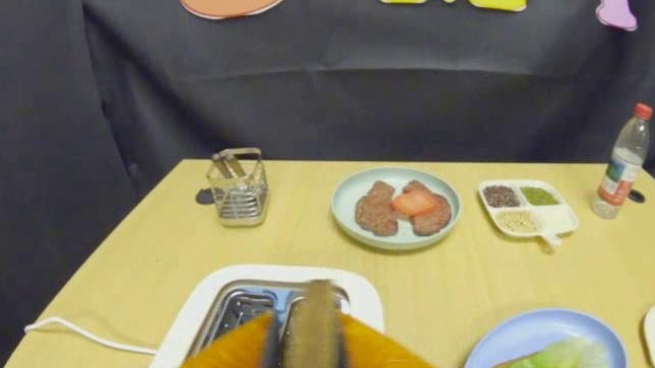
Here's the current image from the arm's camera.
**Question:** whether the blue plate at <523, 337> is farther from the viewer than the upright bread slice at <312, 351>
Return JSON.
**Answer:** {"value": true}

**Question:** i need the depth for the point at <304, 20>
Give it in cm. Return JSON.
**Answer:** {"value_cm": 60.6}

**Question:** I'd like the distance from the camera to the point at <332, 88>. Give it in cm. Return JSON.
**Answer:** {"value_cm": 68.5}

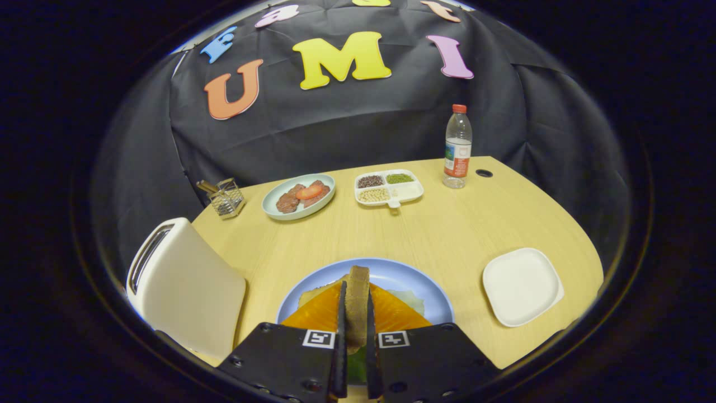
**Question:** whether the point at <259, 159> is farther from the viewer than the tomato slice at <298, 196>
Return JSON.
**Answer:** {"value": true}

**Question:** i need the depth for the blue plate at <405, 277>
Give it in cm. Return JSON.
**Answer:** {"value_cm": 20.6}

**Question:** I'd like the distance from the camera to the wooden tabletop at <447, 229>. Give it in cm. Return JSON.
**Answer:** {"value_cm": 29.7}

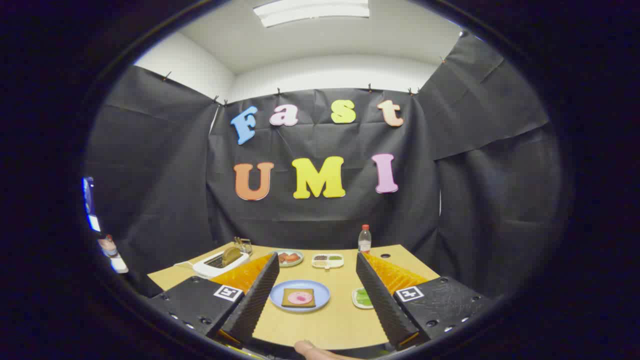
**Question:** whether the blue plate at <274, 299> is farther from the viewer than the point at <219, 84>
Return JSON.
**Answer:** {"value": false}

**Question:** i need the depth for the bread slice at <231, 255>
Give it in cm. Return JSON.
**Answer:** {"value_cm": 38.7}

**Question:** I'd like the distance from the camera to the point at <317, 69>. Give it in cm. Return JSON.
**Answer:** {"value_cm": 122.4}

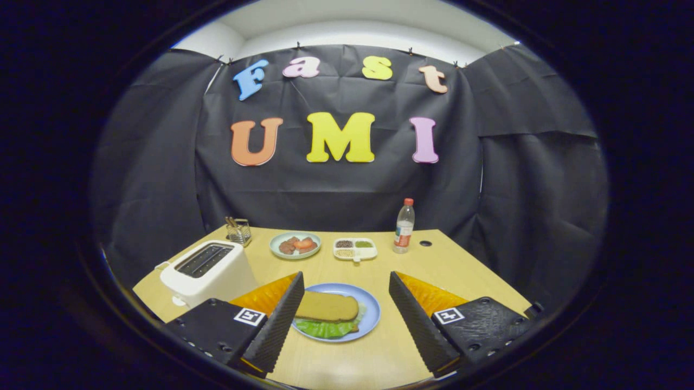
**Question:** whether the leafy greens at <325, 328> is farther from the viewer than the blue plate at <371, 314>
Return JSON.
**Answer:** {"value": false}

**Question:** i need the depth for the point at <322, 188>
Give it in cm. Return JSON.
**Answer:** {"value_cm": 89.1}

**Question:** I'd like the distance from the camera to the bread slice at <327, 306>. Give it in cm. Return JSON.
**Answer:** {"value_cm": 28.1}

